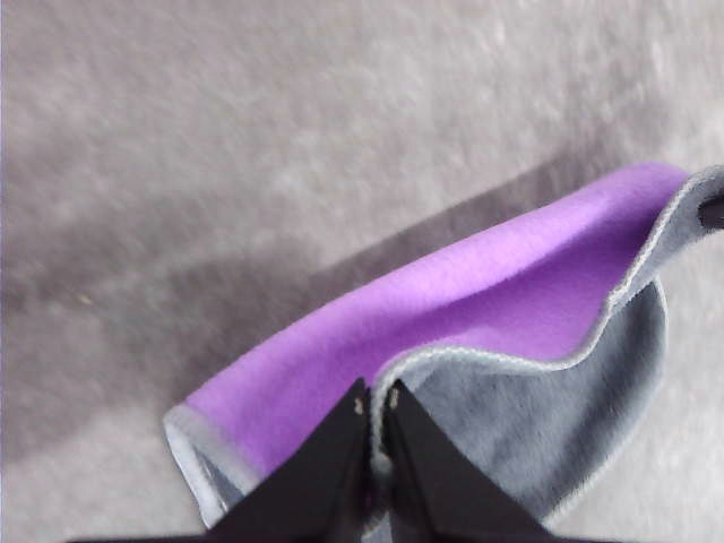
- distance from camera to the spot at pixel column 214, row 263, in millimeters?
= 154
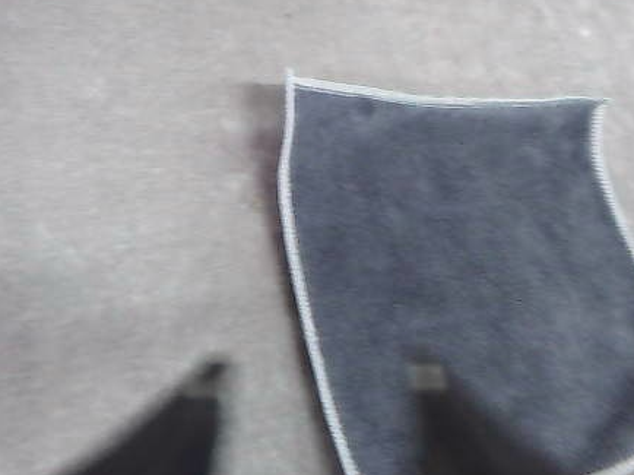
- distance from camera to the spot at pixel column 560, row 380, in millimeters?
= 363
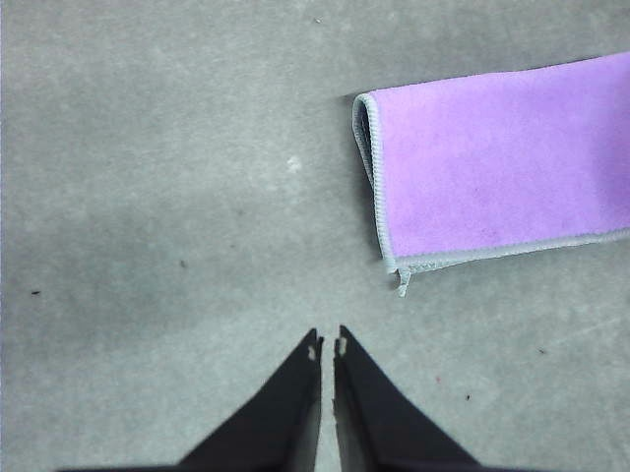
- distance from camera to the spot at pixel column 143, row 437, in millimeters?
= 230
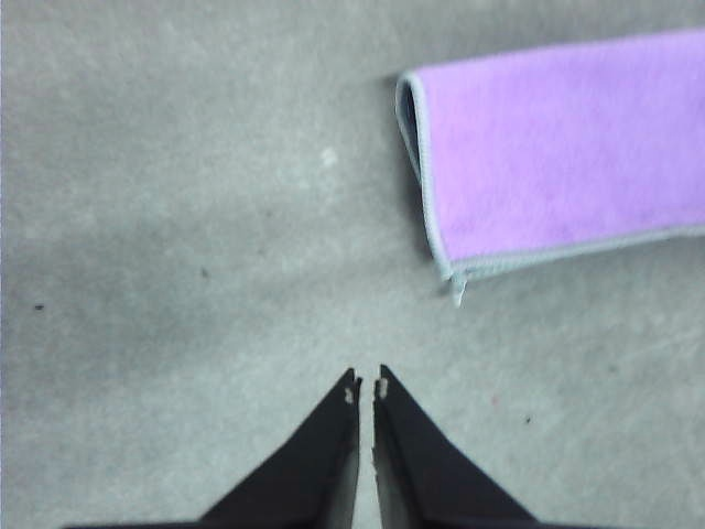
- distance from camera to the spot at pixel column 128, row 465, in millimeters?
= 227
